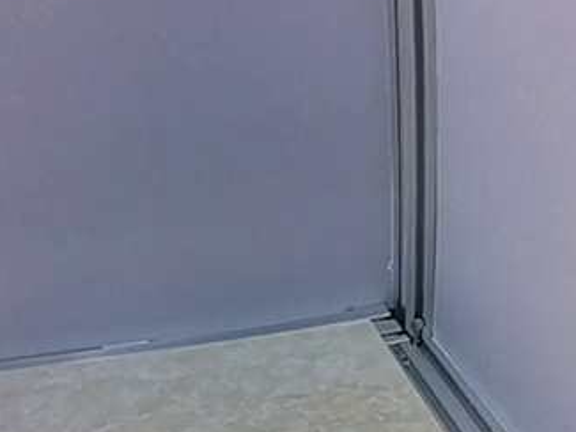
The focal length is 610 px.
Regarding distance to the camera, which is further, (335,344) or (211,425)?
(335,344)

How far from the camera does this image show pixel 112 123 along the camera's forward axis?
476 millimetres

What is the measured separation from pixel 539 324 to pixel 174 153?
314mm

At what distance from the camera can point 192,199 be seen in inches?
20.12

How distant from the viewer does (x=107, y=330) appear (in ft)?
1.742

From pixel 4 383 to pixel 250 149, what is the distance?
0.288 m

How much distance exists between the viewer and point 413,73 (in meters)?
0.496

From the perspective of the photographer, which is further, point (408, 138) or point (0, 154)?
point (408, 138)

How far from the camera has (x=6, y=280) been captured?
49.5 centimetres

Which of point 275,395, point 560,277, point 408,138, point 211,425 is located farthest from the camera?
point 408,138

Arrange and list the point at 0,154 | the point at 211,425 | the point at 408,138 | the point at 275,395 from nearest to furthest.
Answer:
1. the point at 211,425
2. the point at 275,395
3. the point at 0,154
4. the point at 408,138

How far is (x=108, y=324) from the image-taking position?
0.530 metres

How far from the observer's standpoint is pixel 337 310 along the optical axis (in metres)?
0.574

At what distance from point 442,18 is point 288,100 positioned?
0.145 metres

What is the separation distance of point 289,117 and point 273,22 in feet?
0.269

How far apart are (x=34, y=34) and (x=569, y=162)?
15.68 inches

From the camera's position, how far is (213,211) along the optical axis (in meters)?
0.518

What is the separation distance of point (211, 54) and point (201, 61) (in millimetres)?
10

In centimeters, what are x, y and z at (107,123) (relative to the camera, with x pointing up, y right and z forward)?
(7.7, -14.7, 47.5)

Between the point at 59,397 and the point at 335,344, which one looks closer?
the point at 59,397

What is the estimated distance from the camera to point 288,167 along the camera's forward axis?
0.521 m

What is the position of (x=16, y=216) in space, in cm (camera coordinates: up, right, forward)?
(0.1, -23.1, 48.1)

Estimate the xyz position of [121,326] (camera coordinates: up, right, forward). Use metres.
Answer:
(-0.100, -0.153, 0.532)
